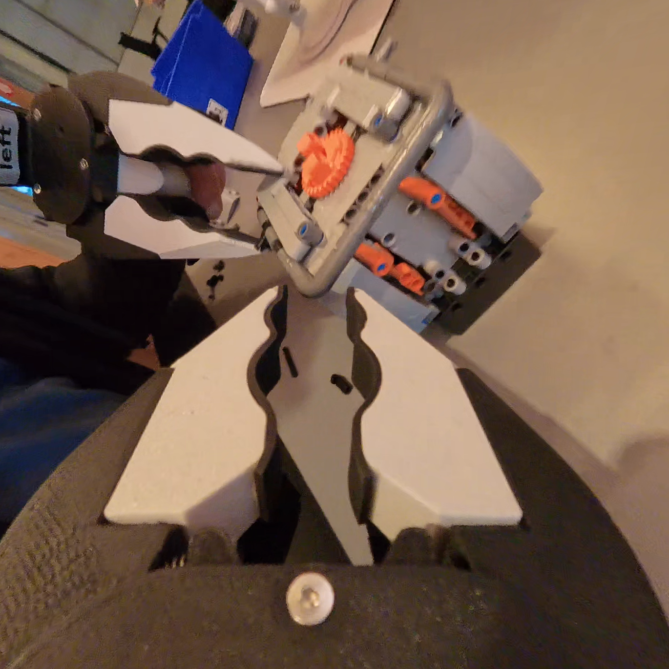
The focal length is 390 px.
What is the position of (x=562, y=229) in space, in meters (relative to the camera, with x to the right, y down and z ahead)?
(0.108, -0.051, 0.192)

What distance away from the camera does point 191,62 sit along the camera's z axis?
1.702ft

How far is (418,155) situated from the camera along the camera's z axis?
0.432ft

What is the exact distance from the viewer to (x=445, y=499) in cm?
6.7

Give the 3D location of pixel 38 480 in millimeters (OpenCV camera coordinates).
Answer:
(-199, 97, 255)

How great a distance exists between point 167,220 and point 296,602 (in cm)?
20.2

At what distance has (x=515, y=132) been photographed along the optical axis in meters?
0.225

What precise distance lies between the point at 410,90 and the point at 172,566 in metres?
0.153

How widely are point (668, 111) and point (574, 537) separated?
0.198 metres

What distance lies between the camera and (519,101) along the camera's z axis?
0.229m

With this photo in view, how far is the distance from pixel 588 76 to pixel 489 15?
0.346ft

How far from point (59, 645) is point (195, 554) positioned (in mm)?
18

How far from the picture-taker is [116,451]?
0.234ft

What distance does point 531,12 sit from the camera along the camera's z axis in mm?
239

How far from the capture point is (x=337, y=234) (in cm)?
15.1

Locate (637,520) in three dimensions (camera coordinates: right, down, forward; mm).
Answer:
(106, 66, 146)

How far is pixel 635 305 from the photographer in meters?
0.164
